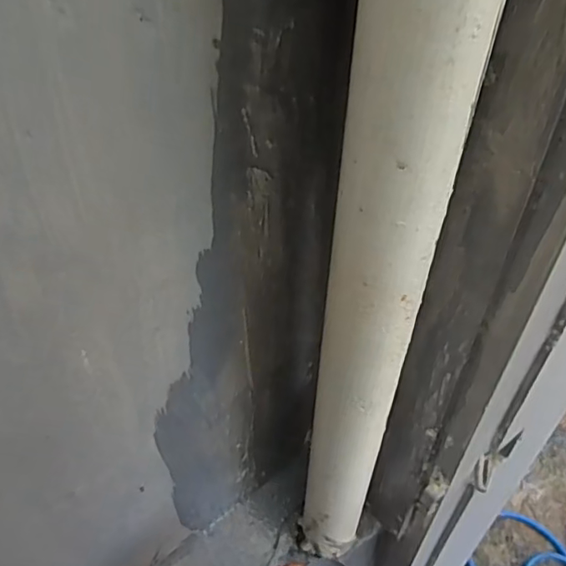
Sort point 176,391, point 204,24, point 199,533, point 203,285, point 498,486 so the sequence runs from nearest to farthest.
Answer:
point 204,24, point 203,285, point 176,391, point 199,533, point 498,486

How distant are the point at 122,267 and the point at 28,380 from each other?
110 millimetres

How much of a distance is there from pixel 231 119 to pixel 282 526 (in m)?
0.607

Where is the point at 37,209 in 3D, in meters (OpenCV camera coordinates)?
(-0.151, -0.045, 0.338)

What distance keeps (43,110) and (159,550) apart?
0.584m

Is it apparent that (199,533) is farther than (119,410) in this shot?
Yes

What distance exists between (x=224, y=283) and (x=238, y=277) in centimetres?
1.7

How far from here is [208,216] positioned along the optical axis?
44.5cm

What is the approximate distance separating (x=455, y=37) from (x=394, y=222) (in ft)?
0.377

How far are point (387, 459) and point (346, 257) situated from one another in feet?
1.361

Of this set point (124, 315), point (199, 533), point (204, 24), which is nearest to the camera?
point (204, 24)

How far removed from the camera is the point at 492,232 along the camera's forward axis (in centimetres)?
42.5

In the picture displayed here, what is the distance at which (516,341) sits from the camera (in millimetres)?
462

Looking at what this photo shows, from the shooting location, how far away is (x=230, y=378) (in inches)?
23.30

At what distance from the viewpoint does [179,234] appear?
1.423 ft

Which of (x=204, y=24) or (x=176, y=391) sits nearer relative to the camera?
(x=204, y=24)

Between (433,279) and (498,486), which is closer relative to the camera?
(433,279)

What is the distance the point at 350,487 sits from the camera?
643mm

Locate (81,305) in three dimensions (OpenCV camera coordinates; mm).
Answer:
(-149, 17, 403)

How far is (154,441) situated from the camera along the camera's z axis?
21.82 inches

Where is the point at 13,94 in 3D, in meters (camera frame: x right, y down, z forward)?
(-0.144, -0.100, 0.300)

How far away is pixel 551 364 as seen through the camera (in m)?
0.756

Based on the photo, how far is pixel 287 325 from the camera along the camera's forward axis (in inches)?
24.27
